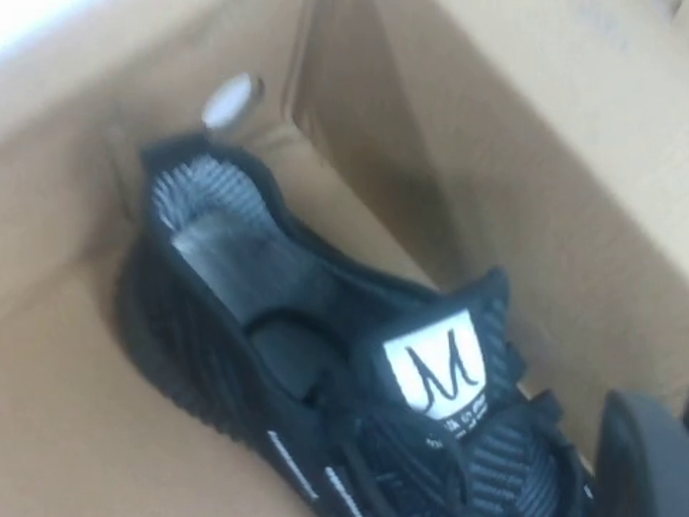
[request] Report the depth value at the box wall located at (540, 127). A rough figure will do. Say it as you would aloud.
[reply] Twenty-five centimetres
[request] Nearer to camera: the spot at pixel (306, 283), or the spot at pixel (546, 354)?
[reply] The spot at pixel (306, 283)
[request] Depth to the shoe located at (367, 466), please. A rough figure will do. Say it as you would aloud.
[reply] Twenty-five centimetres
